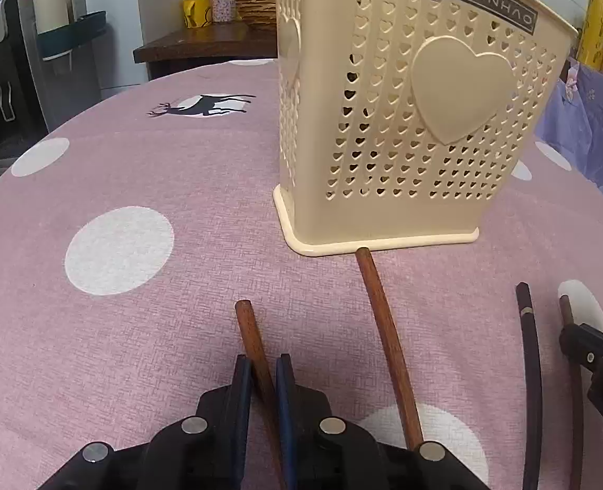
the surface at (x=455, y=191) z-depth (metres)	0.158
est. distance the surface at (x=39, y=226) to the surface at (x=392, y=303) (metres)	0.229
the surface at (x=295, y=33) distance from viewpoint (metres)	0.102
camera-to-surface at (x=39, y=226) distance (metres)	0.168
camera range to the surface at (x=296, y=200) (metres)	0.153
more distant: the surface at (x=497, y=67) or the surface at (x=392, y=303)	surface at (x=392, y=303)
